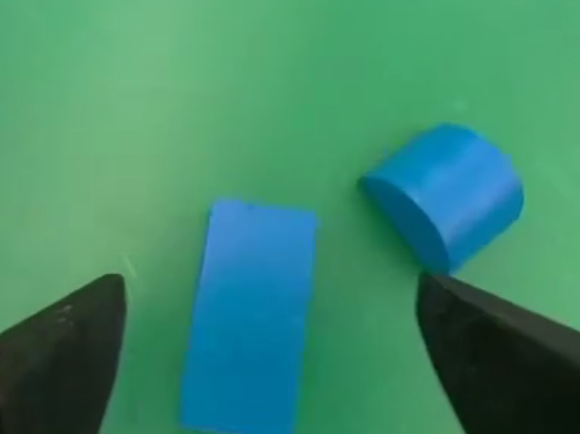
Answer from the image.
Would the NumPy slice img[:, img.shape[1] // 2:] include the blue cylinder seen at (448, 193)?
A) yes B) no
A
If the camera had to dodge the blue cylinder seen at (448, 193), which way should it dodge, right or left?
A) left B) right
A
